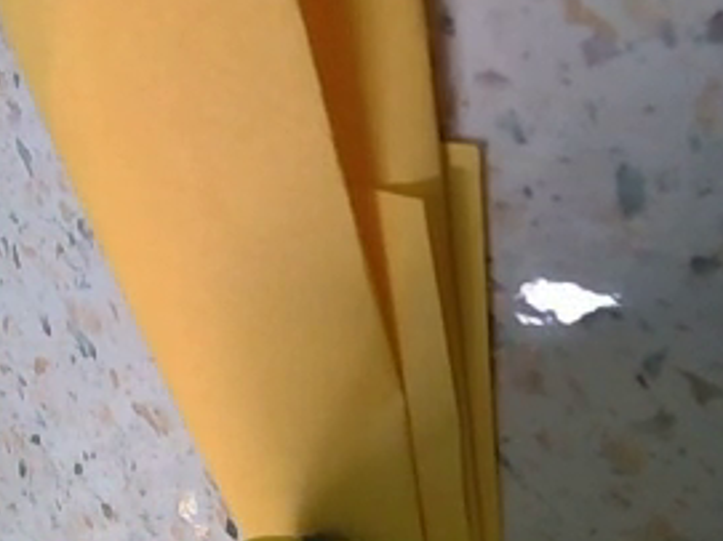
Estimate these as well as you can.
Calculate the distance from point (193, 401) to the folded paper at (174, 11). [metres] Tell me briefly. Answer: I'd say 0.036 metres.
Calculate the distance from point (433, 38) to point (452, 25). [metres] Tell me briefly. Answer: I'd say 0.002 metres.
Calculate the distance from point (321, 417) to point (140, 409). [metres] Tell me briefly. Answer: I'd say 0.035 metres.
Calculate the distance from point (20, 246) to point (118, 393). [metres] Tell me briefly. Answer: I'd say 0.022 metres.
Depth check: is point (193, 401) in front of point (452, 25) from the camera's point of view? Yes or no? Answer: no
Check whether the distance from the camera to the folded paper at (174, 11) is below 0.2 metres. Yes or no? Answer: yes
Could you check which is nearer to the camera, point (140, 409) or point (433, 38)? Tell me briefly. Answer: Point (433, 38) sits closer.
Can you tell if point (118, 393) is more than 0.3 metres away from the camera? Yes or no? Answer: no
